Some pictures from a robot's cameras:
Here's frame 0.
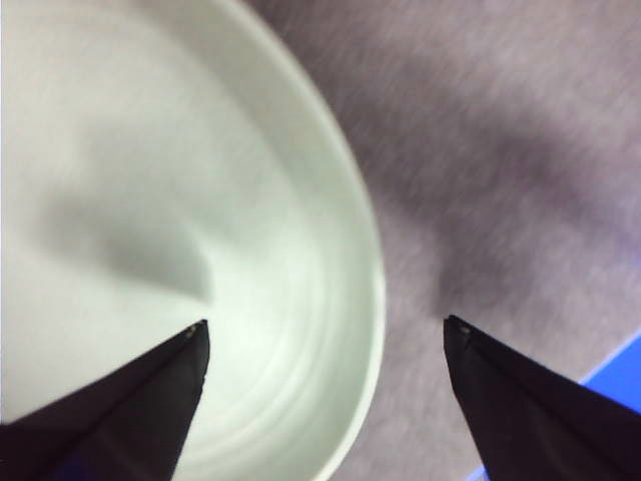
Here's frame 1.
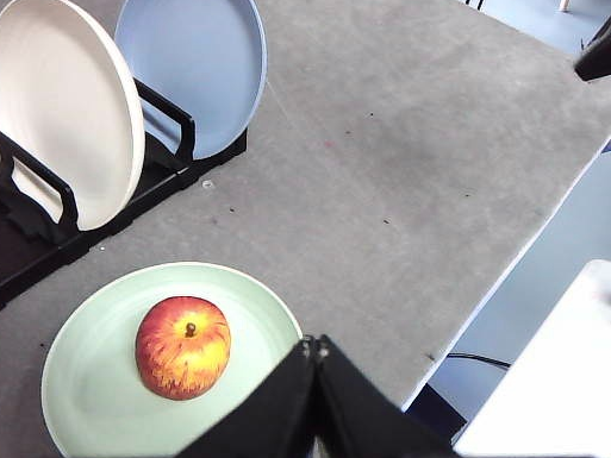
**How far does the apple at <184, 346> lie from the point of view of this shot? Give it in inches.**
about 15.4 inches

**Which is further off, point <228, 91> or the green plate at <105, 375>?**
point <228, 91>

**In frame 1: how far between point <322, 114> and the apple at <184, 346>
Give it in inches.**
about 15.2 inches

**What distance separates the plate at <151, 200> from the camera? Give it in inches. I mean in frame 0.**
about 5.8 inches

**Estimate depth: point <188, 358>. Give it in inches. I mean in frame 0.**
about 4.4 inches

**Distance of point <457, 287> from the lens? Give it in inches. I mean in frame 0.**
about 5.7 inches

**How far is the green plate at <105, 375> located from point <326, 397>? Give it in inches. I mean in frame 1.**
about 15.0 inches

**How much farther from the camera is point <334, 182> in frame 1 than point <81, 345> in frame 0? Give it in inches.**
17.1 inches

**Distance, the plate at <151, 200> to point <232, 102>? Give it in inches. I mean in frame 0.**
about 1.8 inches

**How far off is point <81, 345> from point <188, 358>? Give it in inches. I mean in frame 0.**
about 3.3 inches

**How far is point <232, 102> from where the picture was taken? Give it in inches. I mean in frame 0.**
about 5.0 inches

